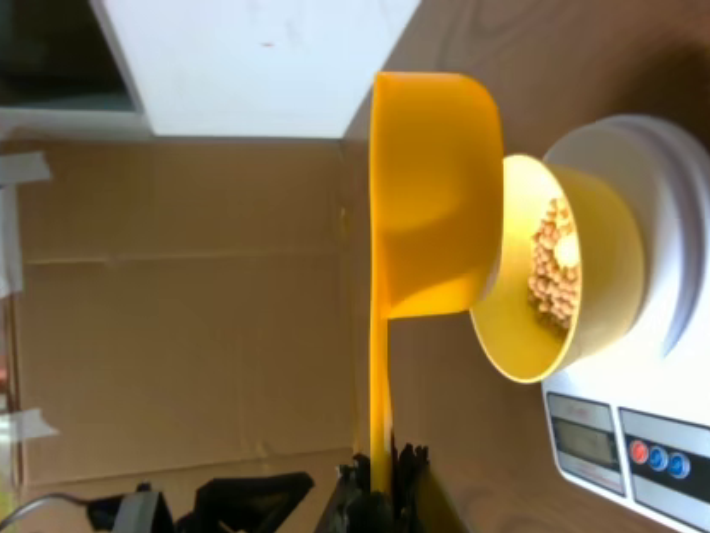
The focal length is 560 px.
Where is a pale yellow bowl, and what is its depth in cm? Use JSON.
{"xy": [531, 351], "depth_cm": 31.9}
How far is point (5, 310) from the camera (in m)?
0.941
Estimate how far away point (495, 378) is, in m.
0.505
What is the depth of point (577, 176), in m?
0.262
